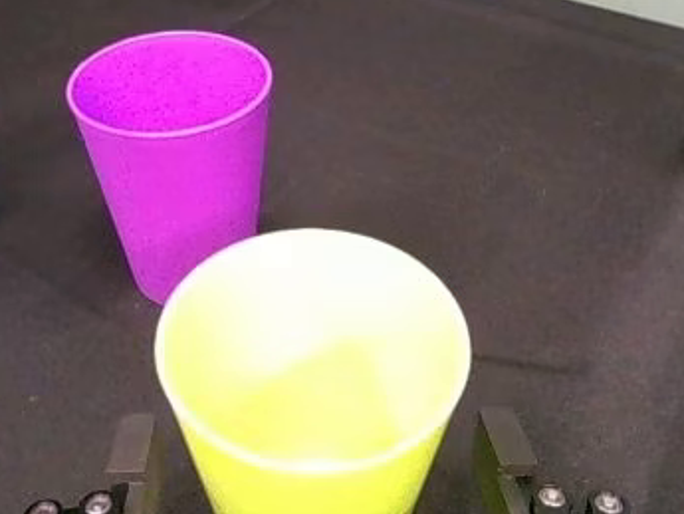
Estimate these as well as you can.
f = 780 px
- Work out how far point (447, 360) is from the camera's viewpoint. Give it in centimetres. Return JSON.
- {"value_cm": 17.3}
- Estimate the true distance between point (504, 42) and point (4, 384). Give it in centimetres. Return JSON.
- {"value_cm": 30.9}
- Range to point (123, 165) in centimetres? Return JSON.
- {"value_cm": 22.3}
- Which of the two, point (18, 417) or point (347, 114), is further from the camera? Return JSON.
- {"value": "point (347, 114)"}
- Please tell me whether point (4, 384) or point (0, 149) is farther from the camera. Return JSON.
- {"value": "point (0, 149)"}
